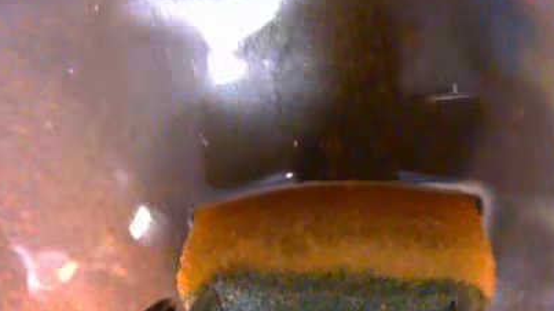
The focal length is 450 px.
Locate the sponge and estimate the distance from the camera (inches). (337, 281), 3 inches
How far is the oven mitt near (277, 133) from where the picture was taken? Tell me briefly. I don't see any oven mitt in this image.
